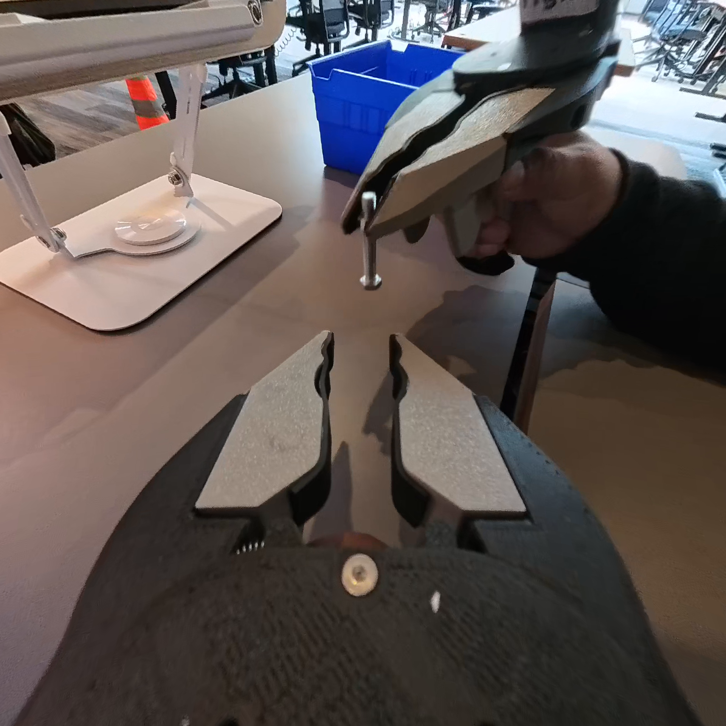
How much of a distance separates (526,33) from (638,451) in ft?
0.85

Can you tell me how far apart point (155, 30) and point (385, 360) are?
0.767 ft

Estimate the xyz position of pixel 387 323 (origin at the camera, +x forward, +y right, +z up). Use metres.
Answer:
(0.255, 0.020, 0.033)

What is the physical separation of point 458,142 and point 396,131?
1.55 inches

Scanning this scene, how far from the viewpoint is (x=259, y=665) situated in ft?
0.13

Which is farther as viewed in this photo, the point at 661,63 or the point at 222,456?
the point at 661,63

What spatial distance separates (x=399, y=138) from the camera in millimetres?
143

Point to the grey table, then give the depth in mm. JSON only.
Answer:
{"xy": [118, 393], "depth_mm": 202}

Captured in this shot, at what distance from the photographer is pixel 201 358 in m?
0.22

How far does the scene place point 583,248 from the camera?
0.692 ft

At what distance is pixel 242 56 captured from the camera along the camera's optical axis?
2.38 meters

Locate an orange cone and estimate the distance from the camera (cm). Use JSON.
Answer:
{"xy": [145, 102], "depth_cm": 135.4}

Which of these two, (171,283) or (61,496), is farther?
(171,283)

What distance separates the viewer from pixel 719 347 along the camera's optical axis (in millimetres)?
217

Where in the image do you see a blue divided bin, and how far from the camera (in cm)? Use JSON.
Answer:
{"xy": [353, 118], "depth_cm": 35.4}

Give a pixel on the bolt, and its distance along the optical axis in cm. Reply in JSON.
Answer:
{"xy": [369, 251], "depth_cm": 13.8}

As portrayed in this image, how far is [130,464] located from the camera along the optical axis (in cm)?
17.6

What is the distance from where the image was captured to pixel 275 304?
260mm

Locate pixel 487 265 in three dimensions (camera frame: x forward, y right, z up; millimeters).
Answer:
(233, 95, 75)

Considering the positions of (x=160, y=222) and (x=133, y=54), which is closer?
(x=133, y=54)

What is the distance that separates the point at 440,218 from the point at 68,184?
0.43 metres
